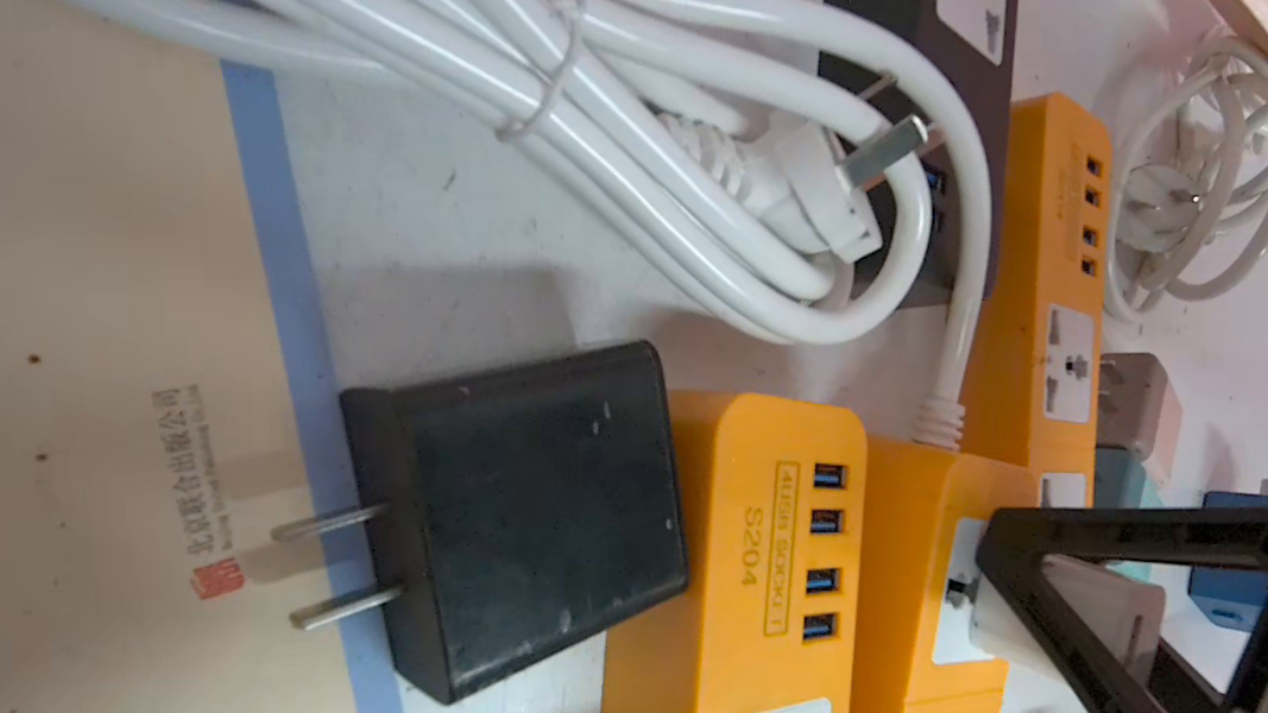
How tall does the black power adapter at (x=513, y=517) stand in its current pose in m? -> 0.025 m
